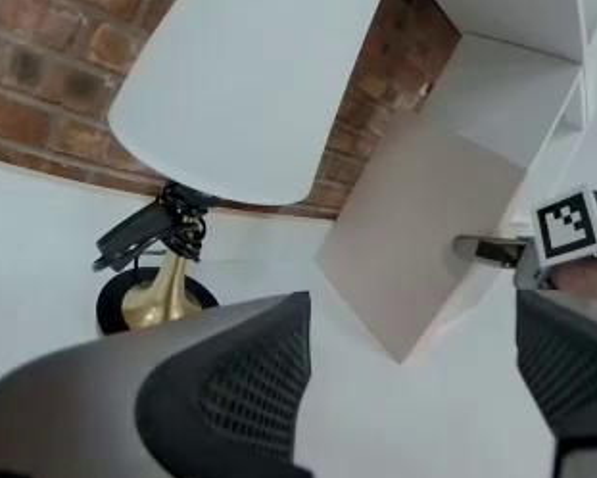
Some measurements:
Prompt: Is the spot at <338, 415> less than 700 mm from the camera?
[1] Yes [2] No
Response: [1]

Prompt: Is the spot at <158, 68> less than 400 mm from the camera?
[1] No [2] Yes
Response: [2]

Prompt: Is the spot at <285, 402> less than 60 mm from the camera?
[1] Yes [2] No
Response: [2]

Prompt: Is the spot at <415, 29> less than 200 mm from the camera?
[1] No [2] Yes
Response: [1]

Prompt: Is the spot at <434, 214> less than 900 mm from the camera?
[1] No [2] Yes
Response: [2]

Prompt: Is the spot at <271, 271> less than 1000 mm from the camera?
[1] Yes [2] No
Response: [1]

